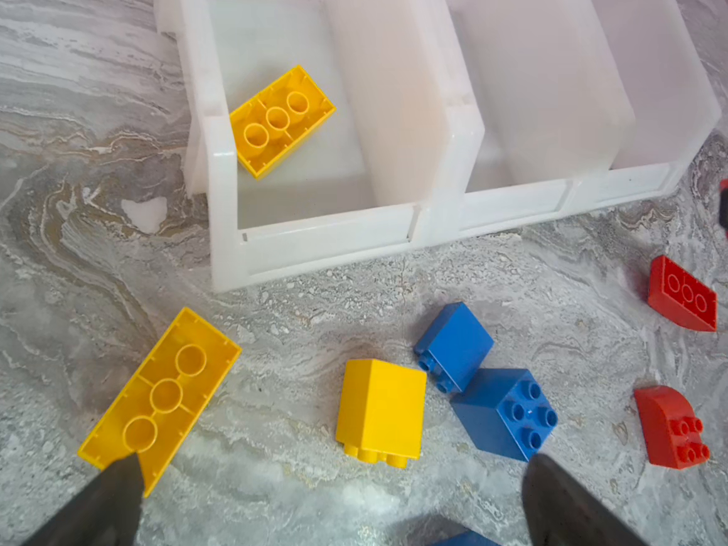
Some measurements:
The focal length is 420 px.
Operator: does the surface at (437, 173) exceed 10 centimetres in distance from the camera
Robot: Yes.
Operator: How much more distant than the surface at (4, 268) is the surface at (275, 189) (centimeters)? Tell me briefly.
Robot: Around 6.1 centimetres deeper.
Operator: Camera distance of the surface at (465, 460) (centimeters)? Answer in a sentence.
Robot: The surface at (465, 460) sits about 26.3 centimetres away.
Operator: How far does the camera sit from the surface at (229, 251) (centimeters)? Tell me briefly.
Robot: Looks like 17.6 centimetres.
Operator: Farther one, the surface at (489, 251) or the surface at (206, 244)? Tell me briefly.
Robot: Looks like the surface at (489, 251).
